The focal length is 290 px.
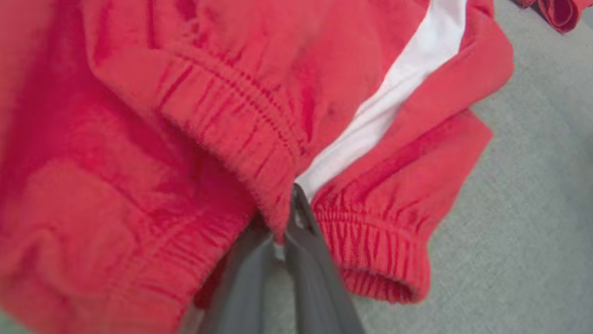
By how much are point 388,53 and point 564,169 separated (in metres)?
0.14

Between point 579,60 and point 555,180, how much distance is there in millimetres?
155

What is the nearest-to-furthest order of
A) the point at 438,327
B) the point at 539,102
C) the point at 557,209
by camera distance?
the point at 438,327 → the point at 557,209 → the point at 539,102

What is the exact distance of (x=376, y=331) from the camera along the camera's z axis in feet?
0.37

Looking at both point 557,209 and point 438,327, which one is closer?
point 438,327

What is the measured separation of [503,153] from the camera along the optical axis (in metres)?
0.17

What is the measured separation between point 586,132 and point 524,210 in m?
0.11

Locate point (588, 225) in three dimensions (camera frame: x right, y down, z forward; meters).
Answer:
(0.175, 0.035, 0.171)

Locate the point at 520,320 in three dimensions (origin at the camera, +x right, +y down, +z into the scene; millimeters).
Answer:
(104, 71, 133)

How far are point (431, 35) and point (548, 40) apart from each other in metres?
0.15

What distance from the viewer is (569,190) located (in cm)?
17.7

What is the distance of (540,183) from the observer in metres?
0.17

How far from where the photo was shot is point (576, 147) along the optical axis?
0.20 meters

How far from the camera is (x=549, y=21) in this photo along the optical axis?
0.857ft

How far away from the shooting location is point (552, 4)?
0.27 m

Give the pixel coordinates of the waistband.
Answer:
(240, 124)

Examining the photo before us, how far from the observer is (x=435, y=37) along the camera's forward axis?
178 mm

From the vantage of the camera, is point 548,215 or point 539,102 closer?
point 548,215
